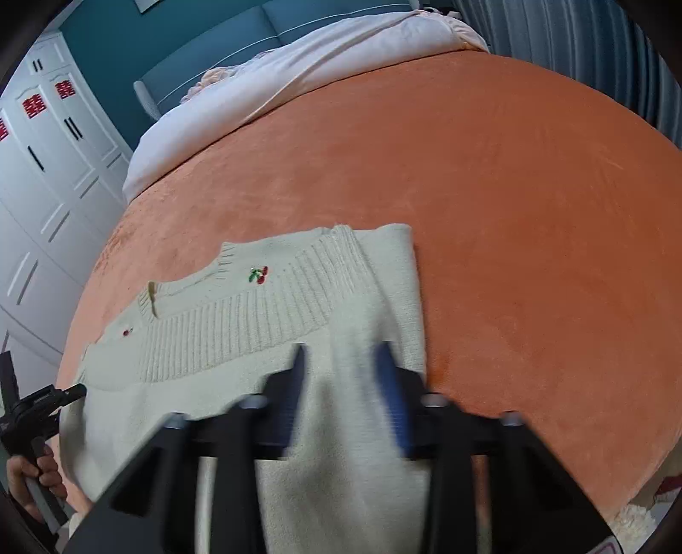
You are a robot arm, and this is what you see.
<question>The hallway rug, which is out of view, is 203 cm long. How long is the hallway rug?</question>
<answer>The hallway rug is 203 cm long.</answer>
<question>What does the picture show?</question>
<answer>A gripper reaches over a cream knit sweater on an orange bed cover, with another gripper held by a hand at the left and white cabinets behind.</answer>
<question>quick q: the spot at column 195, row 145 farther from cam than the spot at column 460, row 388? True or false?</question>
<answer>True.</answer>
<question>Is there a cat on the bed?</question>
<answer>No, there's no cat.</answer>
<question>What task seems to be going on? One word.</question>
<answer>Folding</answer>
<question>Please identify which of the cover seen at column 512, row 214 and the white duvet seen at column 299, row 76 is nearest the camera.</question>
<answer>cover</answer>
